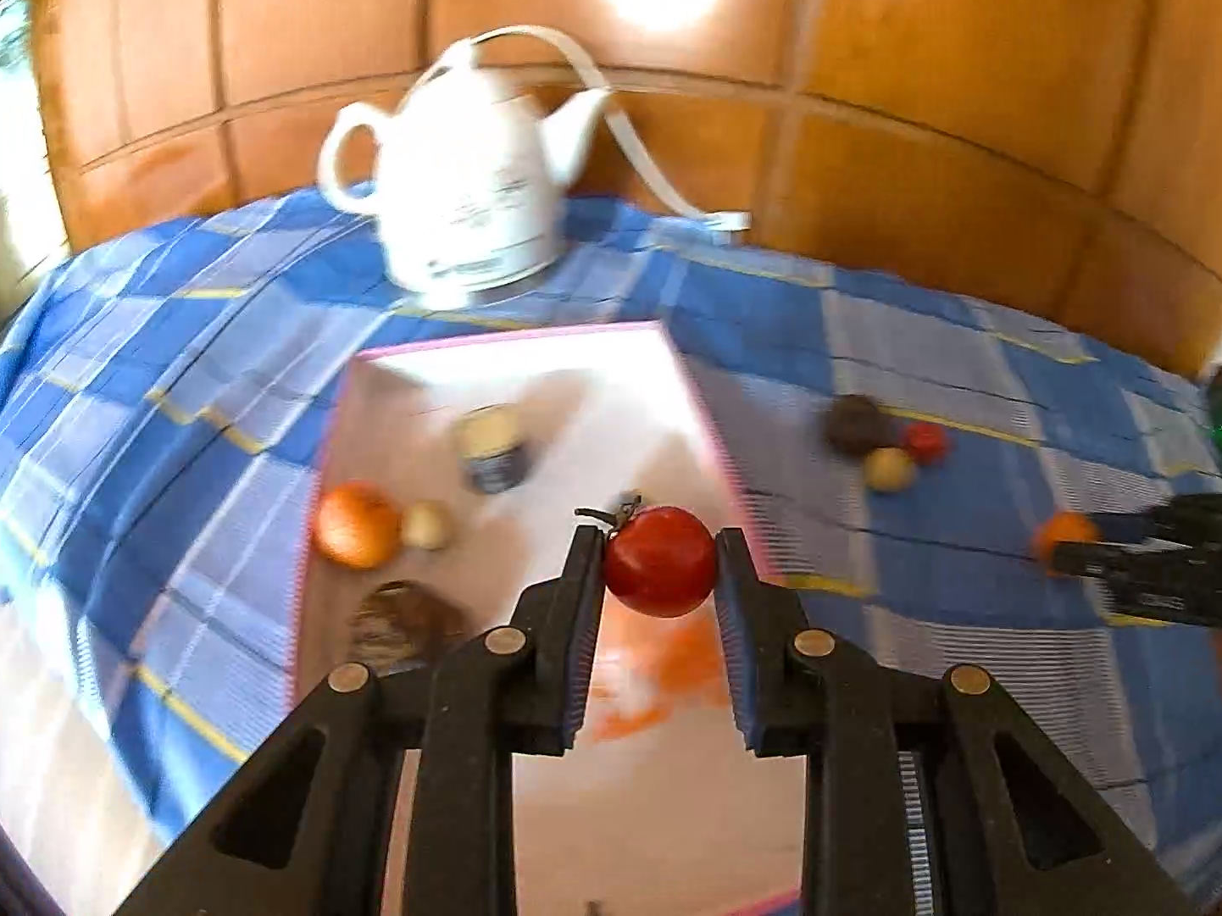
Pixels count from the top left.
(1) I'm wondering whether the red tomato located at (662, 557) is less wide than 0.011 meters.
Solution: no
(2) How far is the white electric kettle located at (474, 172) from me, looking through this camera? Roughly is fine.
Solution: approx. 32 centimeters
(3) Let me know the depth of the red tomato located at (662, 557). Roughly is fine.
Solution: approx. 11 centimeters
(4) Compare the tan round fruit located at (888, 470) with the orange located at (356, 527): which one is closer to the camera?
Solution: the orange
